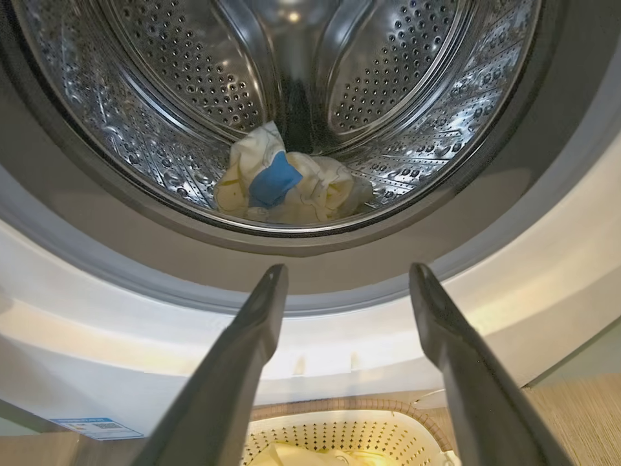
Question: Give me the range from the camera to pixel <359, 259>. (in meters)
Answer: 0.260

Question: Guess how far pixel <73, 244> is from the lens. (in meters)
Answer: 0.200

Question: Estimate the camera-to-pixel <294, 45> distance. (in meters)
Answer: 0.426

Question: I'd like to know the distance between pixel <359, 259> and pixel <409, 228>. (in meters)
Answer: 0.049

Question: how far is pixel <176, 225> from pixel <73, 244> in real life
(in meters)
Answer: 0.076

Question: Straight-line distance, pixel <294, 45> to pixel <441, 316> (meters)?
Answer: 0.449

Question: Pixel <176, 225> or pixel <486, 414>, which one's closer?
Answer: pixel <486, 414>

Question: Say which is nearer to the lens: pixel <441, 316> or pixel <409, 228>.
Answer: pixel <441, 316>

